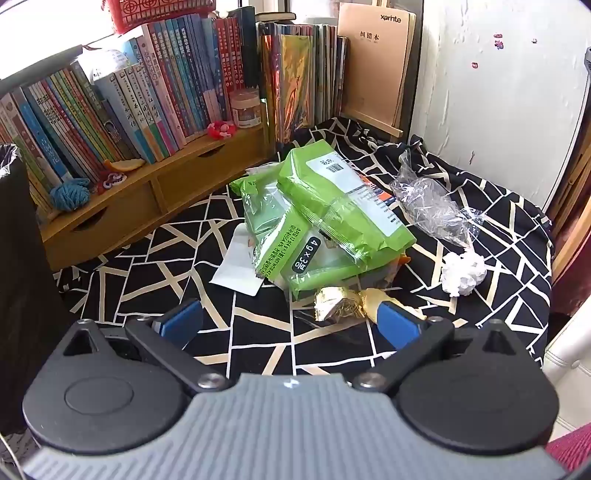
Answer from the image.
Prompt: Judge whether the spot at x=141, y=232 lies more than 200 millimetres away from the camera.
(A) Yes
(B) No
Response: A

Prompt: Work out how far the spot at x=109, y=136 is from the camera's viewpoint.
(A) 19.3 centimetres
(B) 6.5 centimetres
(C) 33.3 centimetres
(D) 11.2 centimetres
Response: C

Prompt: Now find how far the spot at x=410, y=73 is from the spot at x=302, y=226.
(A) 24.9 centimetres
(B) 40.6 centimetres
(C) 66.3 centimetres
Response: B

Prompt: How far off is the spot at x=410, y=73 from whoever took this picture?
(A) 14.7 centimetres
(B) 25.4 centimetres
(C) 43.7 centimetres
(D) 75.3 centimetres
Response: C

